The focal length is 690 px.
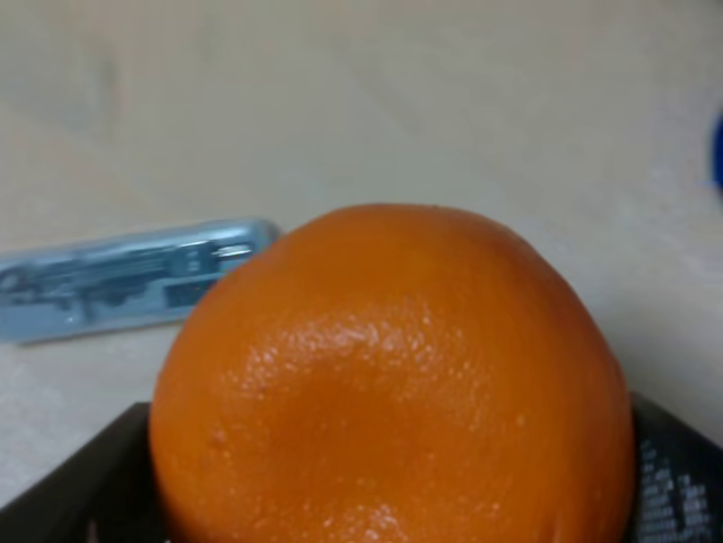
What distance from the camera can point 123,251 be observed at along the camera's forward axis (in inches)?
10.81

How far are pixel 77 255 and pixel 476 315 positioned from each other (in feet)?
0.777

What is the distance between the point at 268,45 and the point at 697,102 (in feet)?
0.517

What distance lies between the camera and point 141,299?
0.270 meters

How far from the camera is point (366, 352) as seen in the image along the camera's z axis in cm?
7.9

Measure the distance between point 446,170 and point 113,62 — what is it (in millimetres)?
134

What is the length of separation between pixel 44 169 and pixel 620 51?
0.734 feet

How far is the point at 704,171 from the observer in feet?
0.833

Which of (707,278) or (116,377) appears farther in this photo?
(116,377)

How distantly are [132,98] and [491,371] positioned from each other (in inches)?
9.06

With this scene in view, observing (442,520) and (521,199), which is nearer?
(442,520)

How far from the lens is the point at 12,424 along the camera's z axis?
0.301 m

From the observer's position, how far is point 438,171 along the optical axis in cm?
26.2

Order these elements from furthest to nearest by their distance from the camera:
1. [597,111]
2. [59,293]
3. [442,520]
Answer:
[59,293] > [597,111] > [442,520]

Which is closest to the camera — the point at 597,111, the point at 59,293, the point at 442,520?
the point at 442,520

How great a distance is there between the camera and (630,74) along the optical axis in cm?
25.0

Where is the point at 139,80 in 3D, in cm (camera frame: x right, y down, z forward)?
(-8.6, -7.3, 26.6)

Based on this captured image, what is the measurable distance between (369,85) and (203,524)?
20.2 centimetres

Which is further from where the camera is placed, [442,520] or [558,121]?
[558,121]

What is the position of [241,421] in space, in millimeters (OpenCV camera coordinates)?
(-14, 17, 81)

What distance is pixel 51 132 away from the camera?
273 mm

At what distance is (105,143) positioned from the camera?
27.2 cm

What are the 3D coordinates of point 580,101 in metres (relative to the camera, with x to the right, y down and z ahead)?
(0.079, -0.062, 0.253)
